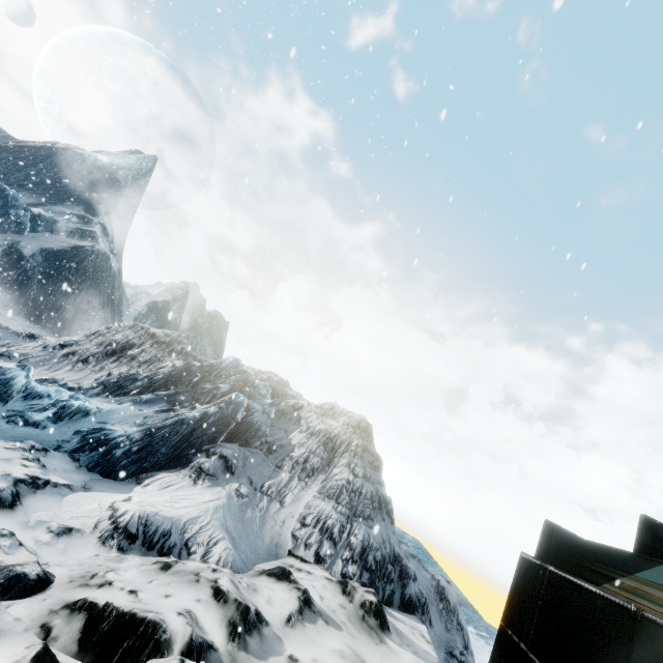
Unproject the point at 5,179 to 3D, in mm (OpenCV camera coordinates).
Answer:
(-41892, -19514, 42625)

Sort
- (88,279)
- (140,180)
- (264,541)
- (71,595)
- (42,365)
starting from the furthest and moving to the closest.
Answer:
1. (140,180)
2. (88,279)
3. (42,365)
4. (264,541)
5. (71,595)

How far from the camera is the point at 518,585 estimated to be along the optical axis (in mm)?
7055

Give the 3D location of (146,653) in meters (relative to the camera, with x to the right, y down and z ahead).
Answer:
(-2.07, 3.60, 3.71)

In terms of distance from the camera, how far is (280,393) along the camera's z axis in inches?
722

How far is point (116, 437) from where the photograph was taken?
9852 mm

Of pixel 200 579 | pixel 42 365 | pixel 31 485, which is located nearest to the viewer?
pixel 200 579

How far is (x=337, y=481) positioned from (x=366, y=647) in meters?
5.30

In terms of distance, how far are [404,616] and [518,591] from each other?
12.2 feet

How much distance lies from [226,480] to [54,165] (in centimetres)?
6001

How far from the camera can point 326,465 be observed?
40.4 ft

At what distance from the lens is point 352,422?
14.2m

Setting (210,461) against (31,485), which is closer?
(31,485)

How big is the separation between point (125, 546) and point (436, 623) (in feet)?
32.6

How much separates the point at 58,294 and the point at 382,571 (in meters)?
38.8

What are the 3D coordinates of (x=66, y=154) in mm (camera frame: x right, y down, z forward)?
(-39947, -26657, 50031)

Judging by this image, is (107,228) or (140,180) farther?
(140,180)

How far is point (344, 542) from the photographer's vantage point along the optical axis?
9.95m

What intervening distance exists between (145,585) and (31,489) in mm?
3817

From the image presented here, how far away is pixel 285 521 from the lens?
1007 centimetres

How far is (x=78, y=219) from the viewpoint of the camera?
141 feet

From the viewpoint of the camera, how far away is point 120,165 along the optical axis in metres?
57.8

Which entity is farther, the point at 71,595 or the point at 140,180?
the point at 140,180
